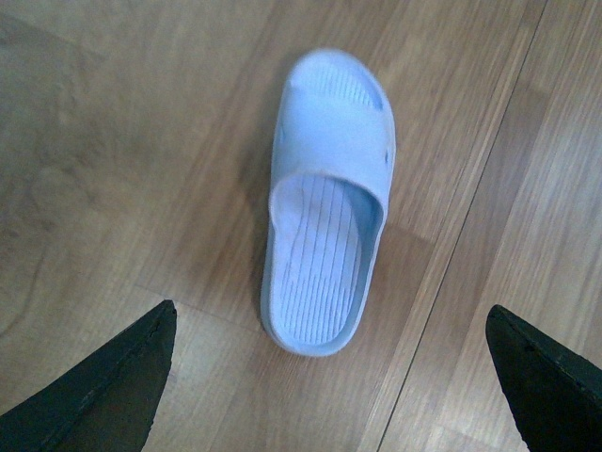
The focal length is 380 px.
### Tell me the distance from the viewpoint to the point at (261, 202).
Approx. 29.8 centimetres

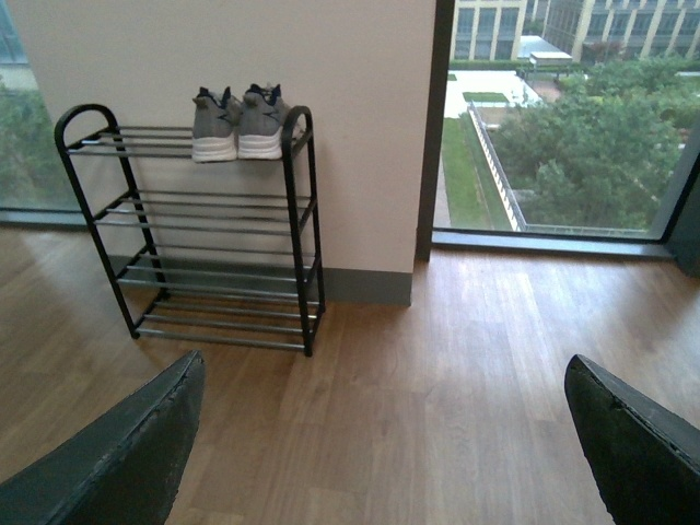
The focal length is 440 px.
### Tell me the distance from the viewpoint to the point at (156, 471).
Approx. 8.0 centimetres

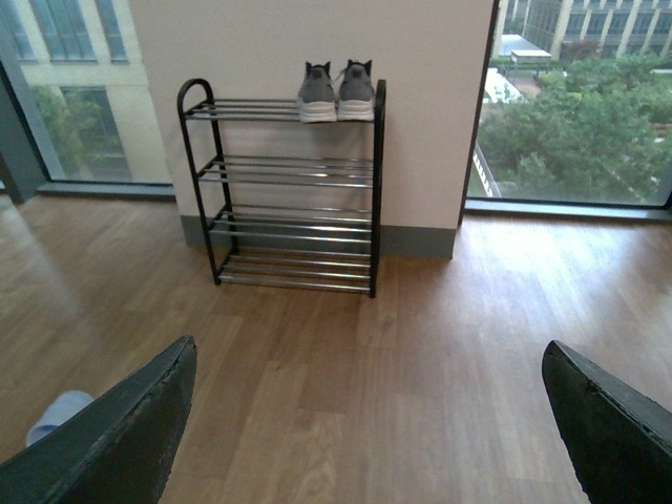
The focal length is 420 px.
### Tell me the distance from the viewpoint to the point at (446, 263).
Approx. 133.2 centimetres

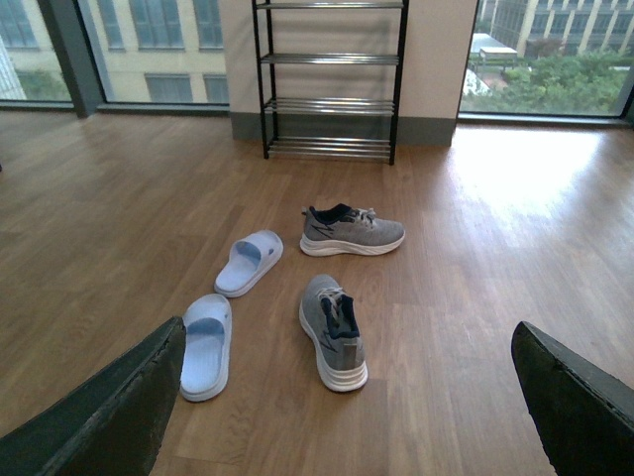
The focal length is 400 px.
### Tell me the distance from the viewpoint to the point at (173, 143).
Approx. 173.0 centimetres

